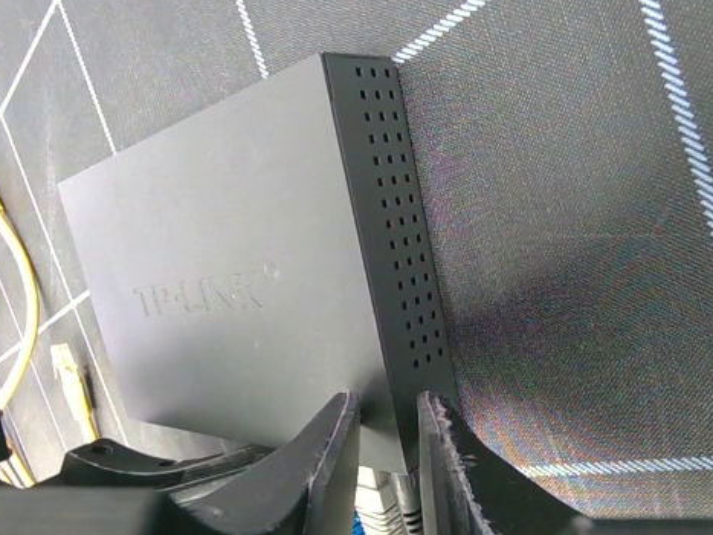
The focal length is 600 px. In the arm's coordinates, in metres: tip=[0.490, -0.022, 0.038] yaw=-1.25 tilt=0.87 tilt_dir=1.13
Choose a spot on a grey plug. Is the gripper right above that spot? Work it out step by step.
Grey plug: at (406, 499)
Where the gripper would land: (388, 406)
Error right in the image: about -0.003 m
Error up in the image: about -0.034 m
Image right, in the arm's axes = (cos(yaw), sin(yaw)) = (cos(-1.25), sin(-1.25)) = (0.315, -0.949)
Image up, in the arm's axes = (-sin(yaw), cos(yaw)) = (0.949, 0.315)
Move = error right * image right + error up * image up = -0.003 * (0.315, -0.949) + (-0.034) * (0.949, 0.315) = (-0.033, -0.008) m
Goal = tip + move = (0.490, -0.022) + (-0.033, -0.008) = (0.457, -0.030) m
Distance to move = sqrt((-0.033)^2 + (-0.008)^2) = 0.034 m
Lined up (within 0.02 m)? 0.034 >= 0.02, so no
